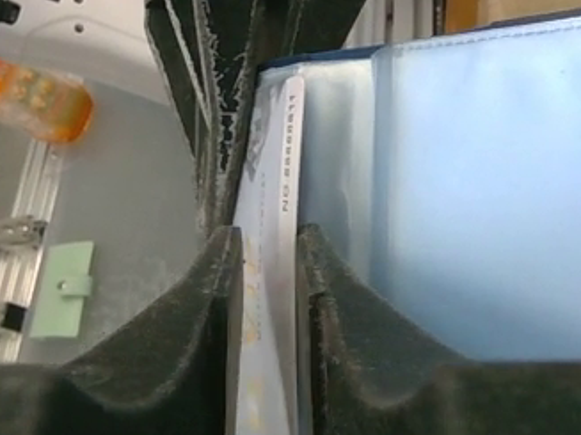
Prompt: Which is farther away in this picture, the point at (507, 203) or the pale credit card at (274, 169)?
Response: The pale credit card at (274, 169).

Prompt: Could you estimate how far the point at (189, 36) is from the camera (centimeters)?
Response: 18 cm.

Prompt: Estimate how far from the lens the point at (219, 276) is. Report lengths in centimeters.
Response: 11 cm.

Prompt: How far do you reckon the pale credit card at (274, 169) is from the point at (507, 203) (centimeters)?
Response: 6 cm.

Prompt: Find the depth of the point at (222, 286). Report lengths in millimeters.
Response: 106 mm.

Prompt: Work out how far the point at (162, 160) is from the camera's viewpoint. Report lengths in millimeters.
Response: 767 mm.

